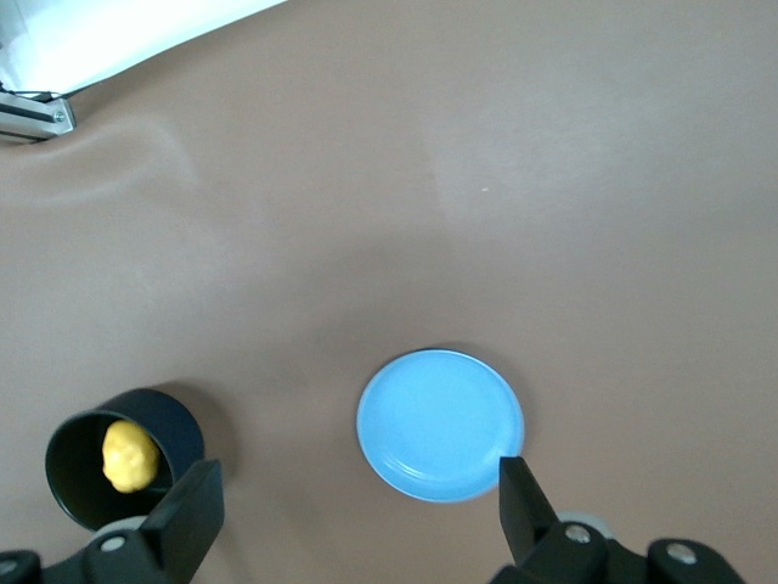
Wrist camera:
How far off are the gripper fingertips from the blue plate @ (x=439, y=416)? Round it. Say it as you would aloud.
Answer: Forty-four centimetres.
